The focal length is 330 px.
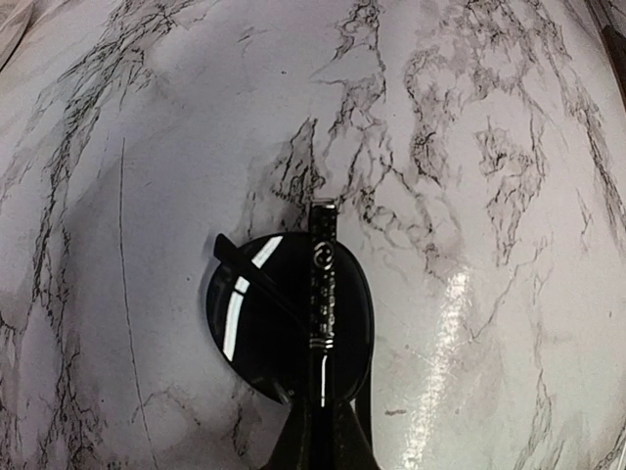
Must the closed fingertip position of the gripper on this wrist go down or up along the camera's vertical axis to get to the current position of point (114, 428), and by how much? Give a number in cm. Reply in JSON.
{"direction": "down", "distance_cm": 1.9}

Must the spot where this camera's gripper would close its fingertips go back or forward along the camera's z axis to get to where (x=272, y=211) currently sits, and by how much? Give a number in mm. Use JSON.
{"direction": "forward", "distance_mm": 31}

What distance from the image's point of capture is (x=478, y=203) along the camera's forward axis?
131 mm

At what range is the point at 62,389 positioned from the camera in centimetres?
9.9

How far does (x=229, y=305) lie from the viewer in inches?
4.23

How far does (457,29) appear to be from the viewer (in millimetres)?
161

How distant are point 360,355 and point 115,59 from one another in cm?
19.3

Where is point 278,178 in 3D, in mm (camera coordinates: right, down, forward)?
(-16, -25, 127)

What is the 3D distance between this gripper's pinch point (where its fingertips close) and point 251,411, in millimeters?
28

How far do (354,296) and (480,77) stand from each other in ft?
0.453

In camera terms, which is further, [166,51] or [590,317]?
[166,51]

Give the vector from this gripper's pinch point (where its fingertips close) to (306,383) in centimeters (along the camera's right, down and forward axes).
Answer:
(-0.5, -0.8, 0.6)

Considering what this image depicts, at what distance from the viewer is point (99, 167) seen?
0.124 metres

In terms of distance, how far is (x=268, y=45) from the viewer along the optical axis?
14.6 cm

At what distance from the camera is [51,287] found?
0.359 ft

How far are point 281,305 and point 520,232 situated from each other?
107 mm

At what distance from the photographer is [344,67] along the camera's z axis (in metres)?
0.145

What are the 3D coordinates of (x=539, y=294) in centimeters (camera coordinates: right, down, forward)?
(9.7, 2.3, 12.2)

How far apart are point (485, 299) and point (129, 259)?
0.142 meters

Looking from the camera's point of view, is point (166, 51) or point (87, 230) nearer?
point (87, 230)

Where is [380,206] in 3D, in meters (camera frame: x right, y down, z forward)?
(0.024, -0.014, 0.127)

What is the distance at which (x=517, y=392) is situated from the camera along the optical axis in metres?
0.111

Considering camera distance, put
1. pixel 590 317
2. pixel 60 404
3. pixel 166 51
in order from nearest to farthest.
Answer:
pixel 60 404 < pixel 590 317 < pixel 166 51

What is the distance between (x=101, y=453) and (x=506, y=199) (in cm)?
20.4

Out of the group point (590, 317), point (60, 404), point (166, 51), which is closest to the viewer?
point (60, 404)

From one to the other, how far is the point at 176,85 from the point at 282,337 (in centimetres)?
12.5
